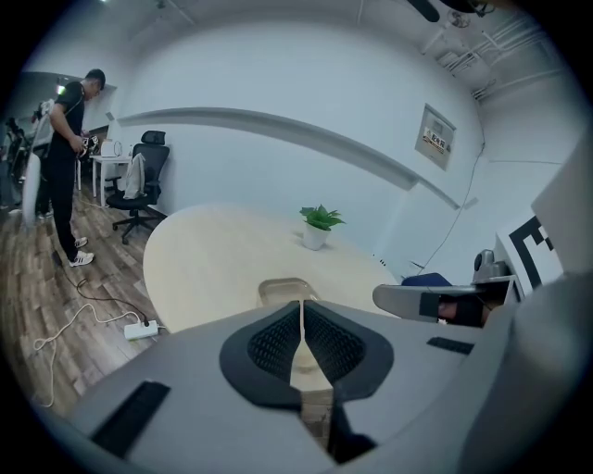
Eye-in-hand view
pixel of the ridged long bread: No ridged long bread in this image.
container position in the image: [281, 289]
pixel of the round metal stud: Not in the image.
